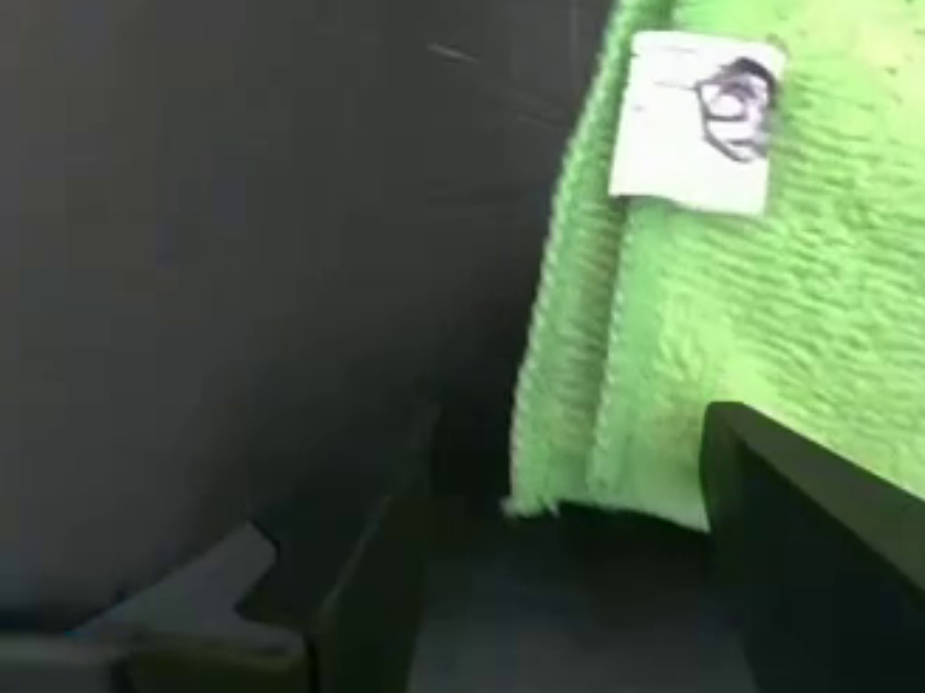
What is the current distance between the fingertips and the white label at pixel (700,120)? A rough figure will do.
about 5 centimeters
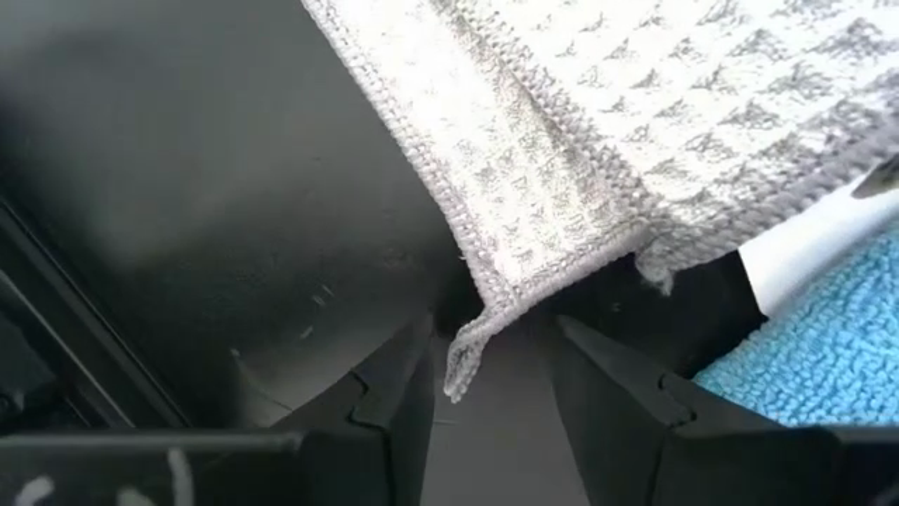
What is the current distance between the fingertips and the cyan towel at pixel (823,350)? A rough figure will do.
about 7 centimeters
